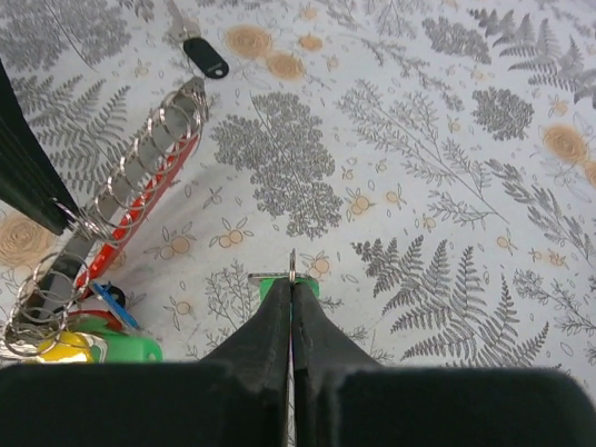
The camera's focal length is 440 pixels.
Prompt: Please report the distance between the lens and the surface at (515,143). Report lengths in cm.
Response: 36.8

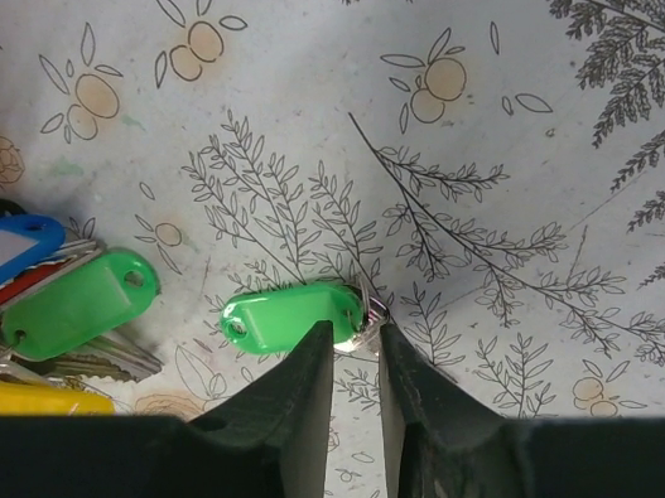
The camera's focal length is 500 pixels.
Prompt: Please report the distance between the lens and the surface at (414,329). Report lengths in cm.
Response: 15.3

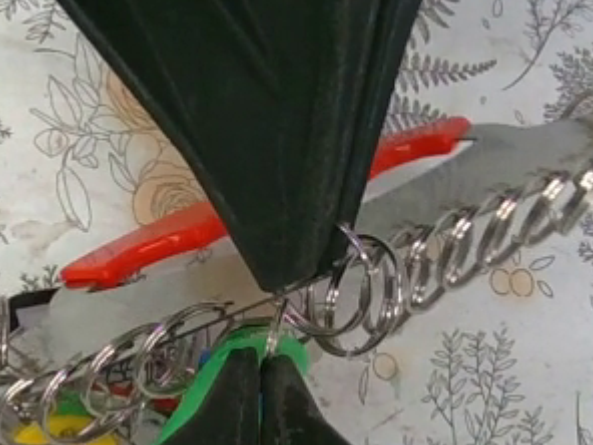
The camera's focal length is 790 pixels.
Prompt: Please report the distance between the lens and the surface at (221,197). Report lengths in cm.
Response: 13.7

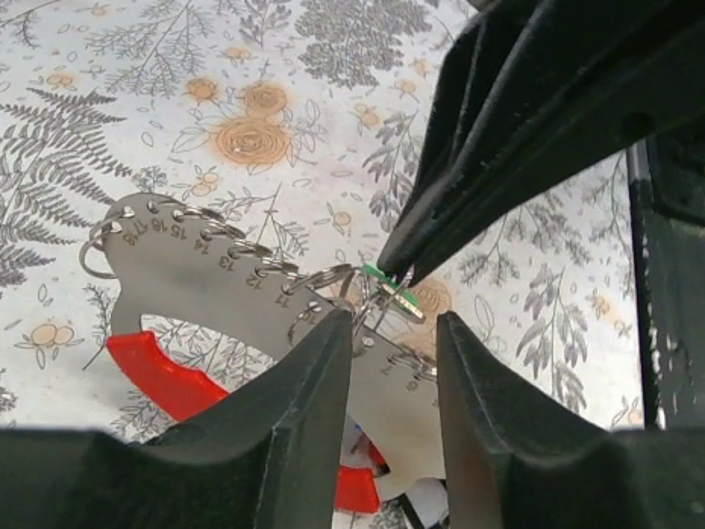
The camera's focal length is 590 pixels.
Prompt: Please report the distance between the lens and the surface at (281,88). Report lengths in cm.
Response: 38.2

